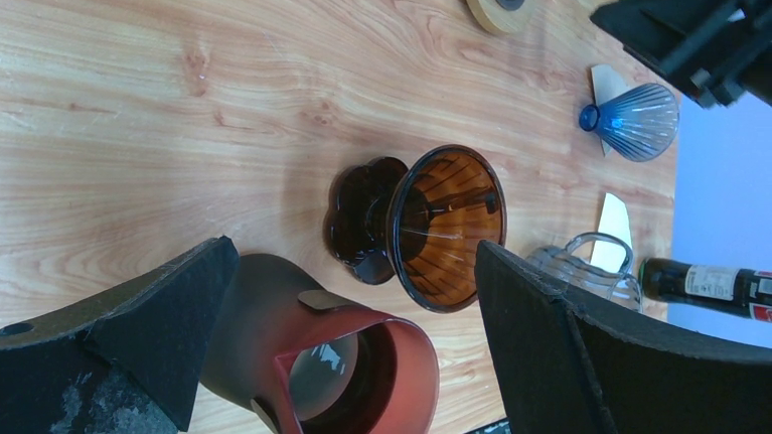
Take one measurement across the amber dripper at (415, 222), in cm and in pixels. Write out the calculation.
Actual size ≈ 8.6 cm
Edge pixels: (394, 274), (448, 145)
Size in pixels = √((448 - 394)² + (274 - 145)²) = 140 px
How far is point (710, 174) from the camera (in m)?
0.729
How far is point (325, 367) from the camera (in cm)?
24.3
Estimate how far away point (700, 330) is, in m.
0.728
